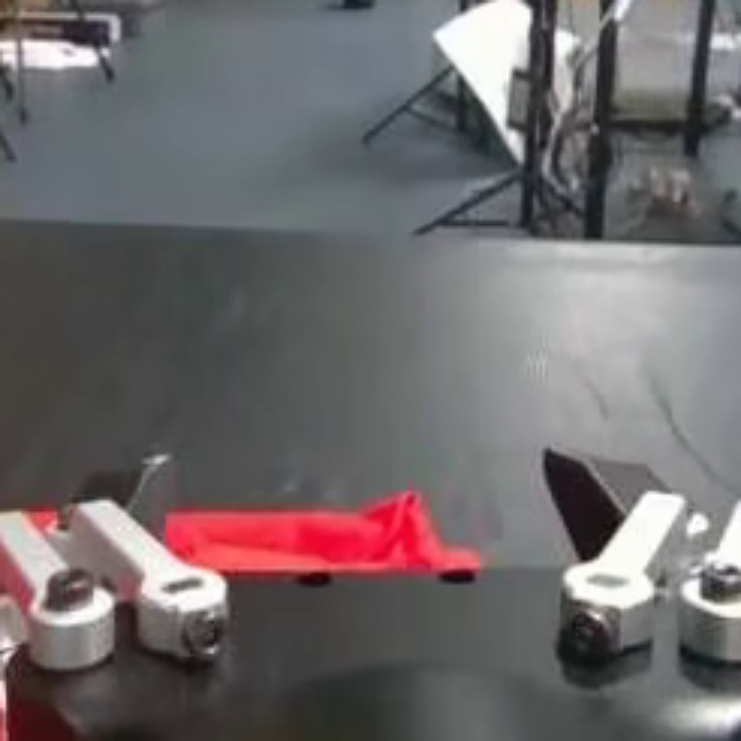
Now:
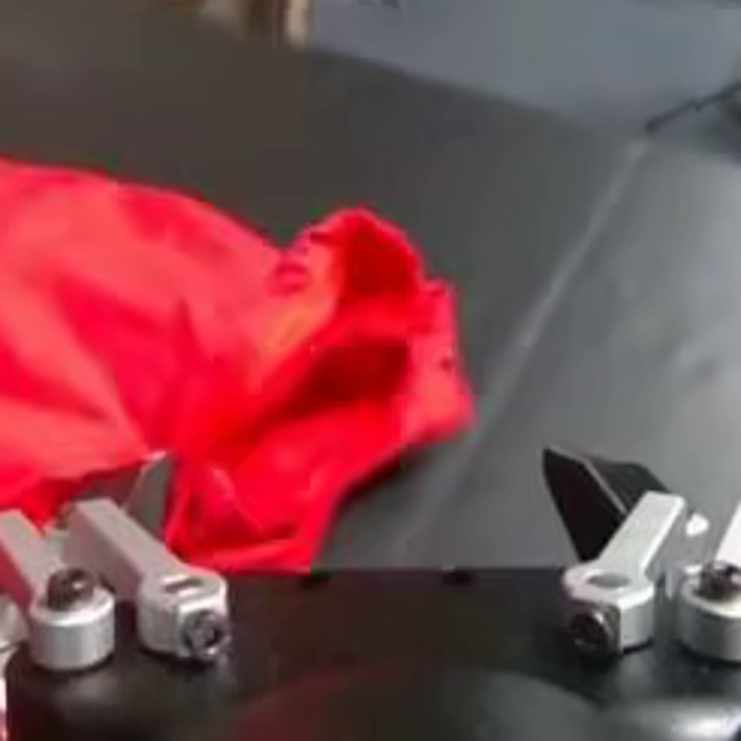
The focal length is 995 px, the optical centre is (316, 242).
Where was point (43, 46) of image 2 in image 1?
out of view
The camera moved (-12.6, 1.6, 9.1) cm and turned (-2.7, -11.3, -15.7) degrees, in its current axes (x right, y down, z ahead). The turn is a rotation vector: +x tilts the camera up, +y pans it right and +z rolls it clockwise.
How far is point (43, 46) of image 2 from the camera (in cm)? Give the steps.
In image 1: out of view, so can't triangulate
Estimated depth: about 54.5 cm
